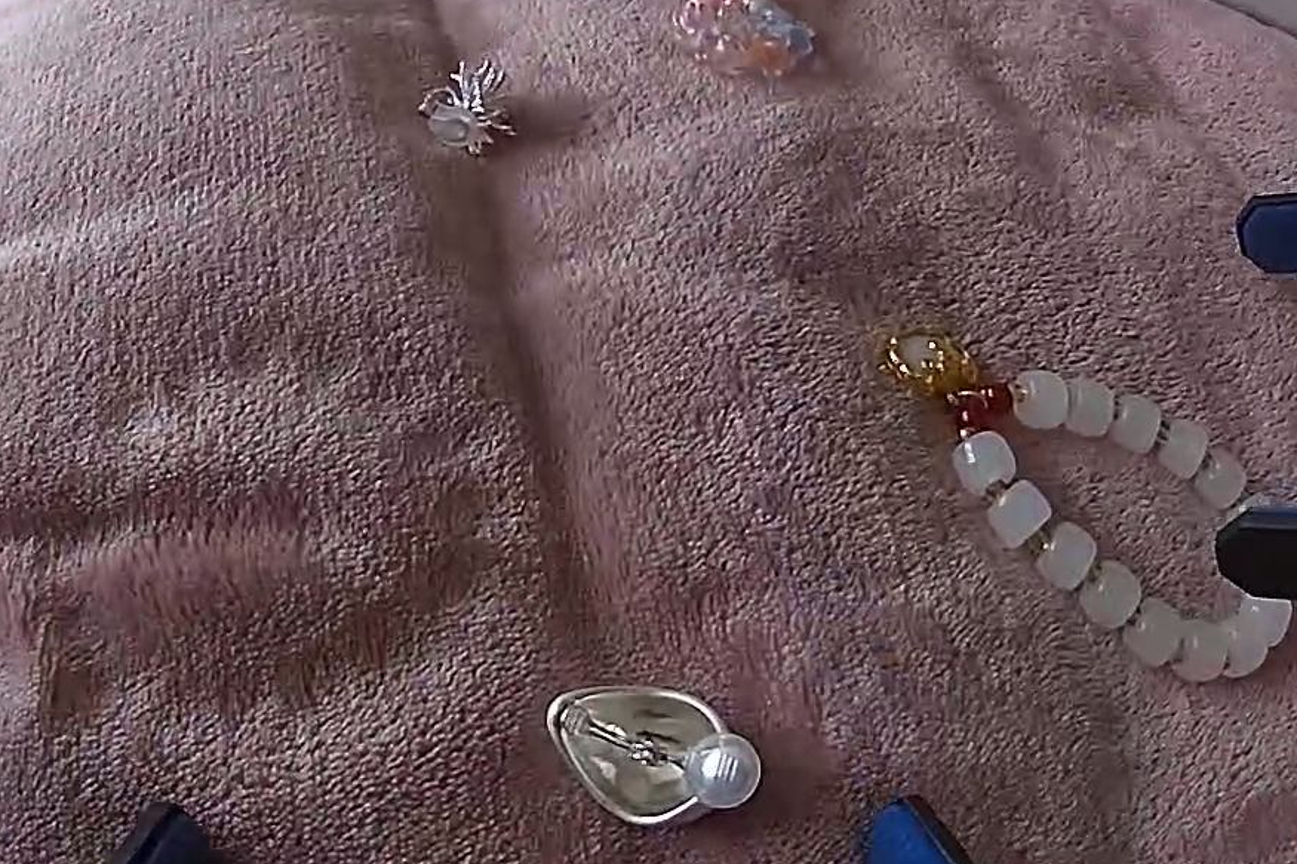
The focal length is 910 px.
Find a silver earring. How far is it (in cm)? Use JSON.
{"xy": [652, 759], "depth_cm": 11.9}
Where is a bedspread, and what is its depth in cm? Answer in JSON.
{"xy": [11, 397], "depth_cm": 14.6}
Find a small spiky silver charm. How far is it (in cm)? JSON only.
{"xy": [463, 116], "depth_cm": 17.0}
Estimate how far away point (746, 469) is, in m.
0.137
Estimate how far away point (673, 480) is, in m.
0.138
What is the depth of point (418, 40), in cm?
19.3
